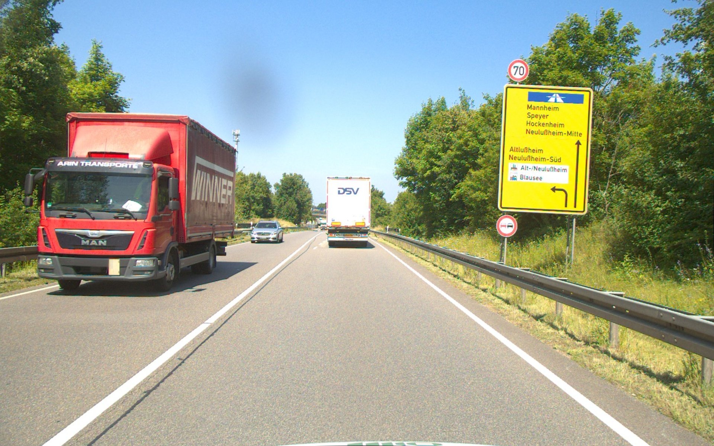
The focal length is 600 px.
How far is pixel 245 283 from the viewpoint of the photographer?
14.5 meters

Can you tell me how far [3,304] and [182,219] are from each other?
3971 millimetres

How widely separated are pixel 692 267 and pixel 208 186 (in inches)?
448

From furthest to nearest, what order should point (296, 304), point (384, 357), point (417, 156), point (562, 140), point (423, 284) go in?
point (417, 156) > point (562, 140) > point (423, 284) > point (296, 304) > point (384, 357)

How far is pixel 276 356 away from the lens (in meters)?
6.74

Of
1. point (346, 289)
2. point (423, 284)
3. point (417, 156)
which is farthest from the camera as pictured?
point (417, 156)

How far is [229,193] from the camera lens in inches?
723

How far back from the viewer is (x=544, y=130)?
1701cm

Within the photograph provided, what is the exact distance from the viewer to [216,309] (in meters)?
10.1

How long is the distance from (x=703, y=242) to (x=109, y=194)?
13.5 m

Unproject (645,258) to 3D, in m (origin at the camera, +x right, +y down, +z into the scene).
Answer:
(6.94, 0.90, 14.73)

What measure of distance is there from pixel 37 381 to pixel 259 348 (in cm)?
242

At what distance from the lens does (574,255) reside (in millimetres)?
19430

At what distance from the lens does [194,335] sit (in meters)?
7.91

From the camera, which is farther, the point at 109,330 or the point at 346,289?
the point at 346,289

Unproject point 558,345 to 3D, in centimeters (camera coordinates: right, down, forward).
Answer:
(248, 152, 760)

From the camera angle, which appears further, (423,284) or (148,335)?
(423,284)

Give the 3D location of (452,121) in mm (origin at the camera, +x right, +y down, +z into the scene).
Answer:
(6760, -7038, 45266)

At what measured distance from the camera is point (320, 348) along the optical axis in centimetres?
719

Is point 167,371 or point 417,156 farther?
point 417,156

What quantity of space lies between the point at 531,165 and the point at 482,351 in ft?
35.1

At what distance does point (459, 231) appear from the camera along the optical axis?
42756 mm

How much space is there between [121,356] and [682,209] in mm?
12573
